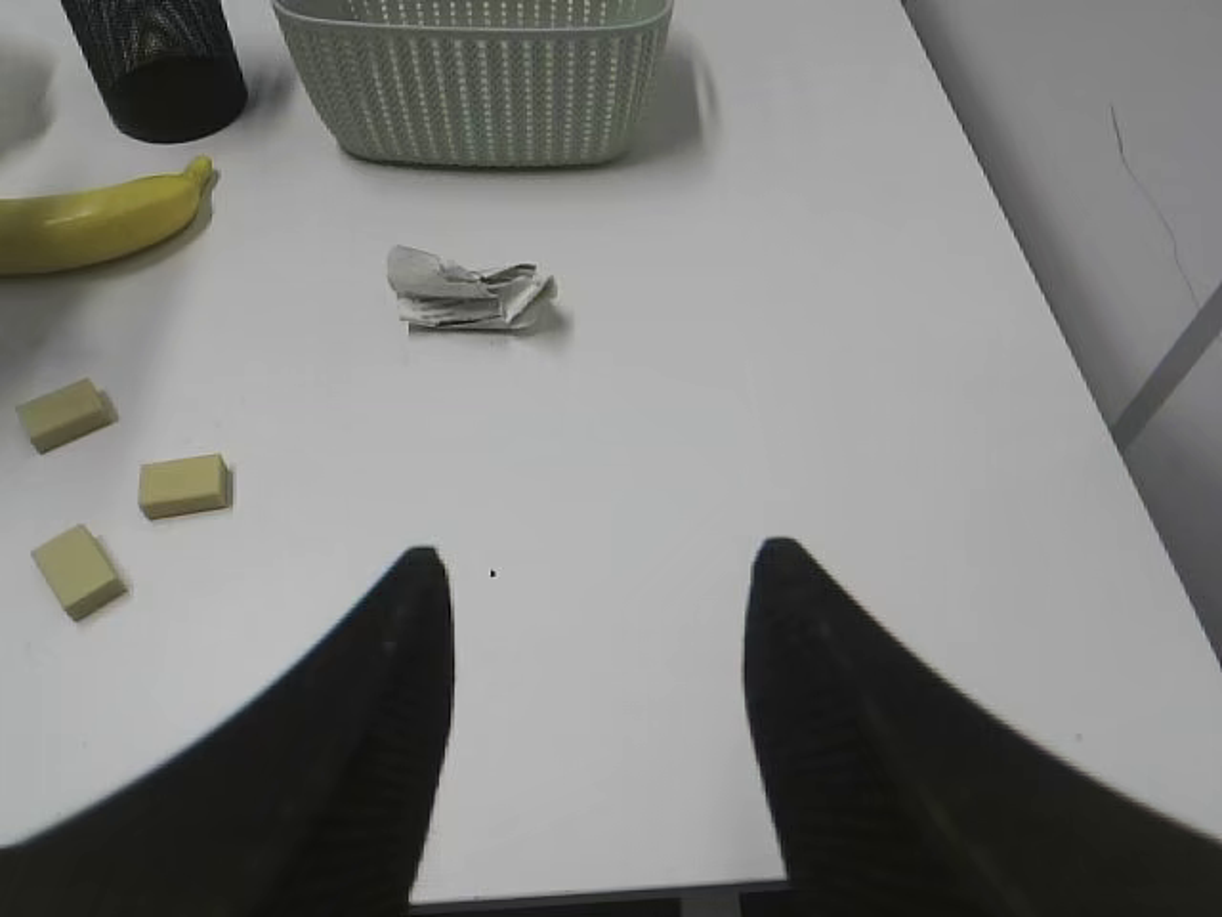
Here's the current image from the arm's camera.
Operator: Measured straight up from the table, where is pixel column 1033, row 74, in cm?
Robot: It's 3.6 cm up.
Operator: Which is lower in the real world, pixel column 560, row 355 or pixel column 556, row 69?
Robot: Pixel column 560, row 355 is lower.
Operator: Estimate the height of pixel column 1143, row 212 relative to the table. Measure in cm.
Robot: Its height is 4.0 cm.
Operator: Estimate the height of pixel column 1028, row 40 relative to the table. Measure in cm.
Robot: Its height is 4.4 cm.
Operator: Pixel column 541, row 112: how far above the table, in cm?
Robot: It's 4.2 cm up.
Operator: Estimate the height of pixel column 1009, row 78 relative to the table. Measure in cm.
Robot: It's 2.2 cm up.
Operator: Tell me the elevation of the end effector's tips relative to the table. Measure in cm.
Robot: The drop is 21.6 cm.
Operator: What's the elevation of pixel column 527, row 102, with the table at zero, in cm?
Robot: It's 4.7 cm up.
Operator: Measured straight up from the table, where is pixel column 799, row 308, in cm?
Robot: It's 0.0 cm up.
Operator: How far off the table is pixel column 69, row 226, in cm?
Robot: It's 2.3 cm up.
